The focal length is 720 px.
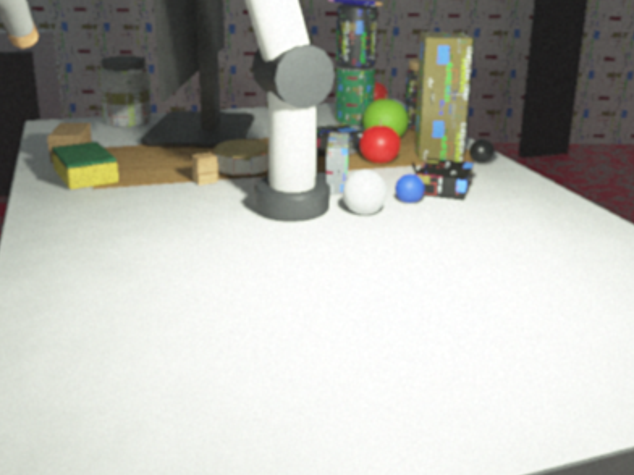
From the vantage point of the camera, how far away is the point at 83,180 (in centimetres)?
101.1

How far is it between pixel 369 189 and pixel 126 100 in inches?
23.31

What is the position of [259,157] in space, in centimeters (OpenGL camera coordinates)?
(-8.4, 11.9, -106.1)

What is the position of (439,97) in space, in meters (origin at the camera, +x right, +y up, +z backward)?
(0.190, 0.218, -1.105)

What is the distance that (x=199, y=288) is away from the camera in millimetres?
746

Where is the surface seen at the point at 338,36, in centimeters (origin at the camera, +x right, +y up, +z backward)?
(4.0, 36.7, -129.2)

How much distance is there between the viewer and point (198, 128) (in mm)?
1278

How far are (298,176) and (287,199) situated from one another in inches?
1.32

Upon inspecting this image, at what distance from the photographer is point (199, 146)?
3.925 ft

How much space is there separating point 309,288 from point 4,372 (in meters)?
0.289

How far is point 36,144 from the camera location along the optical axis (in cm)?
121.4

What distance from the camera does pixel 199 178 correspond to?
40.41 inches

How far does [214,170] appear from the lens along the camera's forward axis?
103.2 centimetres

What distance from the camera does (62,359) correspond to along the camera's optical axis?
628 mm

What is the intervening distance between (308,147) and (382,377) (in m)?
0.375

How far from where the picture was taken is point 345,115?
1.340m
